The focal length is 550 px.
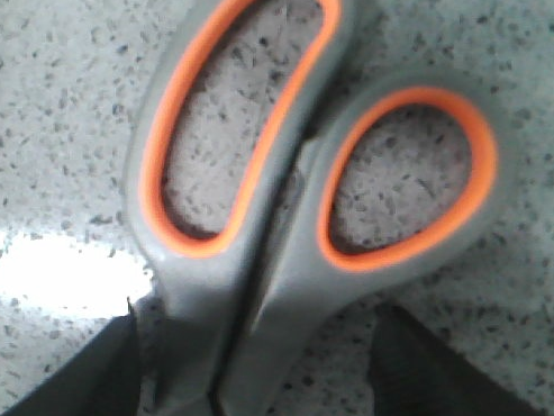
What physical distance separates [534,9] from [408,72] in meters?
0.036

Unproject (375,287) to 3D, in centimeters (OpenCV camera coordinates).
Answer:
(2.1, 1.7, 11.6)

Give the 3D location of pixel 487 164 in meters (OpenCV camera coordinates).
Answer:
(0.043, -0.009, 0.116)

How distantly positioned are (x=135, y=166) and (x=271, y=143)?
0.030m

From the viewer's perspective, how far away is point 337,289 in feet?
0.382

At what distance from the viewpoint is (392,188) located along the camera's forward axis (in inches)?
4.95

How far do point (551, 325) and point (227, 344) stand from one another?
7.3 centimetres

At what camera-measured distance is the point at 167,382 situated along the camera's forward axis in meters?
0.121

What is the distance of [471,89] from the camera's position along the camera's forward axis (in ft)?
0.377

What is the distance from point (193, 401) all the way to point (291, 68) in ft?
0.252

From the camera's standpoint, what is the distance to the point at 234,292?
116mm

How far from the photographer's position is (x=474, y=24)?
12.6cm

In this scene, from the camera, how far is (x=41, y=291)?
127mm

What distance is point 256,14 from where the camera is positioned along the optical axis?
12.3cm

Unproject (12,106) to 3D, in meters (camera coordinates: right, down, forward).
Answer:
(-0.061, -0.024, 0.126)

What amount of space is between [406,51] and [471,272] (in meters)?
0.052

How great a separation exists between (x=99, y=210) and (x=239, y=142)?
0.119ft

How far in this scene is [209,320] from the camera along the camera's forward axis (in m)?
0.117
